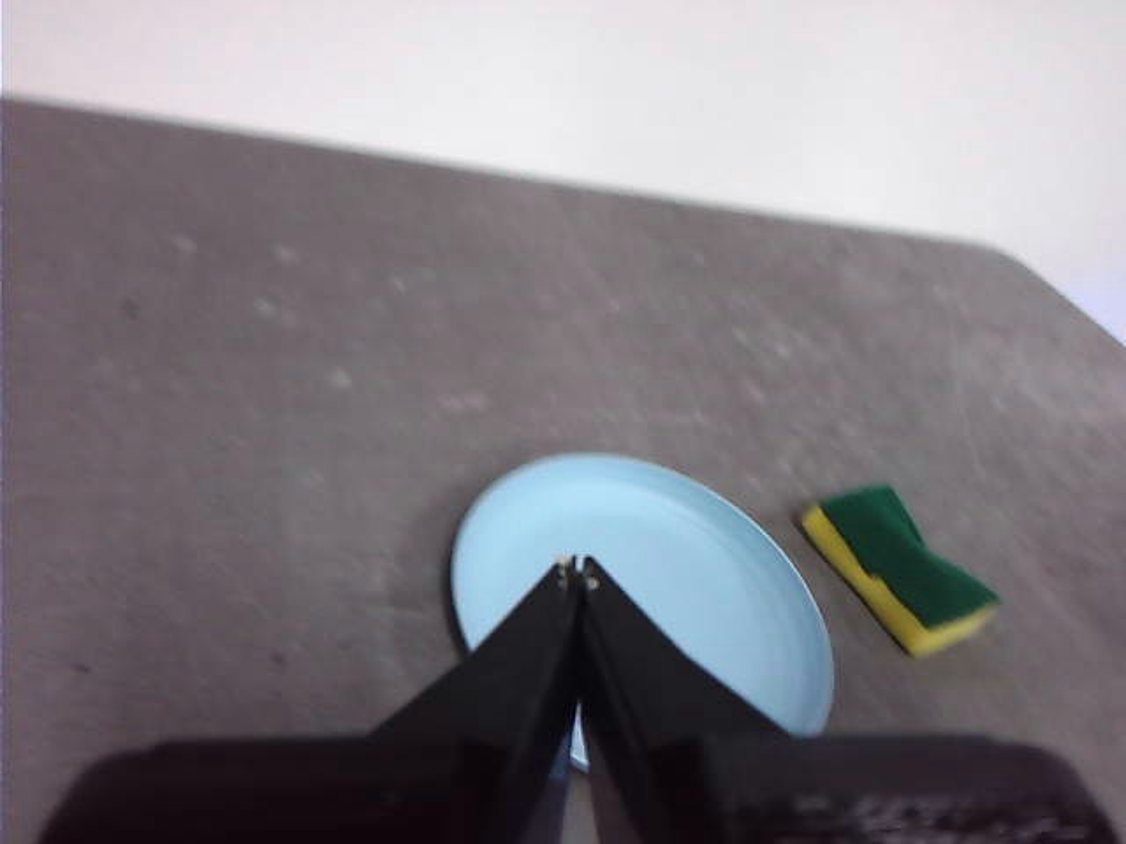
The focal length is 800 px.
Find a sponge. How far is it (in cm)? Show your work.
Location: (898, 567)
Opposite edges: (862, 598), (921, 538)
Size in the image = √((921 − 862)² + (598 − 538)²) = 84 px
Actual size ≈ 5.0 cm
Depth = focal length × actual size / size in the image = 800 × 5.0 / 84 = 47.6 cm
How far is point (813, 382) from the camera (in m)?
0.663
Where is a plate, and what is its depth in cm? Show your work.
Location: (704, 582)
Opposite edges: (458, 531), (826, 624)
Size in the image = √((826 − 458)² + (624 − 531)²) = 380 px
Actual size ≈ 20.2 cm
Depth = focal length × actual size / size in the image = 800 × 20.2 / 380 = 42.5 cm
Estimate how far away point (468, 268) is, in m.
0.634
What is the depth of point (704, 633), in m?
0.420
